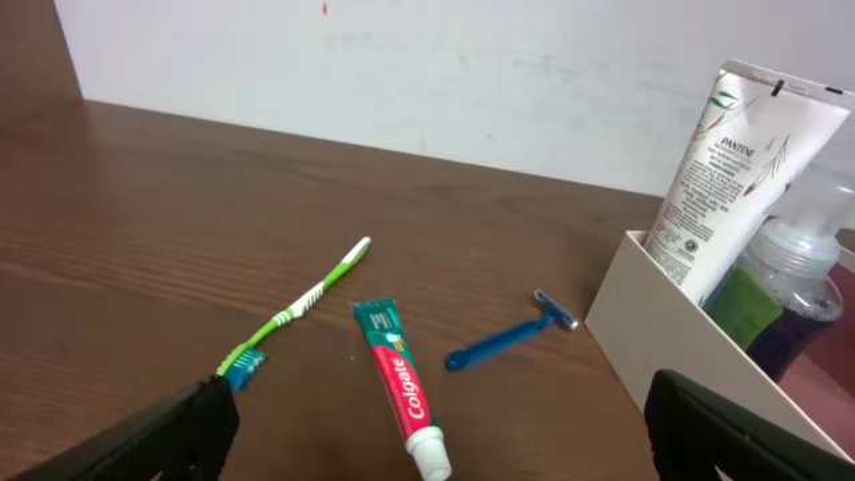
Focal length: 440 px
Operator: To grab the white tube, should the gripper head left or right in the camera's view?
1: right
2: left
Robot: 1
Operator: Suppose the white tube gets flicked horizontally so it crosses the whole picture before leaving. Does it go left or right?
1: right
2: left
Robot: 2
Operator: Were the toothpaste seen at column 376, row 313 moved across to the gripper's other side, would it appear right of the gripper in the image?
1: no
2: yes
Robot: 2
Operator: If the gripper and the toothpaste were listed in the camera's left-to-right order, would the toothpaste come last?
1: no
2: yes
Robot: 1
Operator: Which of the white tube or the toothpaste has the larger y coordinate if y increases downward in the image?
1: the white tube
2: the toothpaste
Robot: 2
